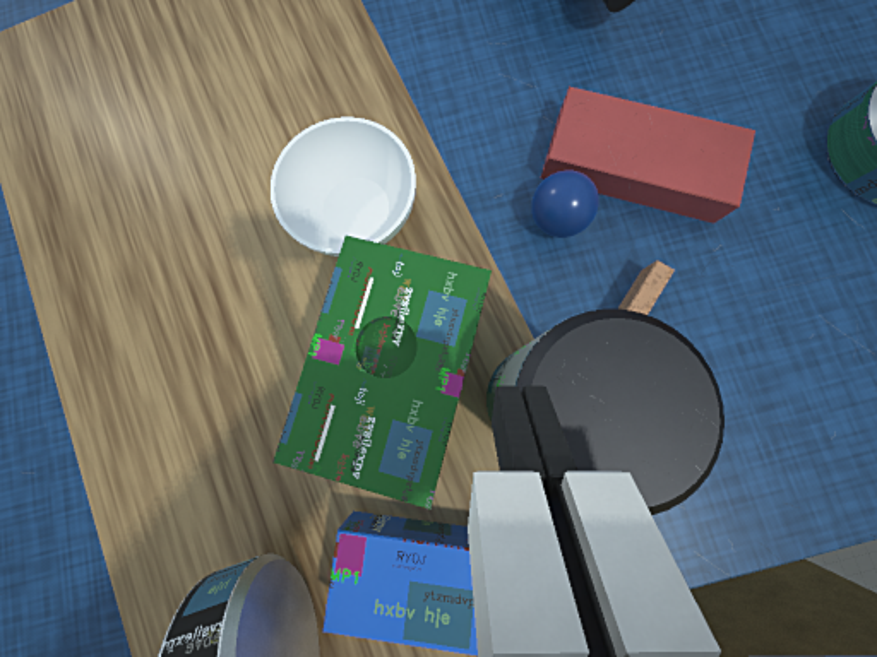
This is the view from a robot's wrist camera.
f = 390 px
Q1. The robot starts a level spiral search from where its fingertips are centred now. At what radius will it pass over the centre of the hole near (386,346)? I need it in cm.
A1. 5.4 centimetres.

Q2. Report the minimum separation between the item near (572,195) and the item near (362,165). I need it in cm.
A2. 7.3 centimetres.

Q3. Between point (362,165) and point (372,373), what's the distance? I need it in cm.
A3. 15.5 centimetres.

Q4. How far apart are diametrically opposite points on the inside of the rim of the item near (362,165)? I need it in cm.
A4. 8.2 centimetres.

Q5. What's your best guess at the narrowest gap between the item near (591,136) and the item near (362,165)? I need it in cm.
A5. 8.4 centimetres.

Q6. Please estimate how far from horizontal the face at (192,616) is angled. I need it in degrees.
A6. 55°.

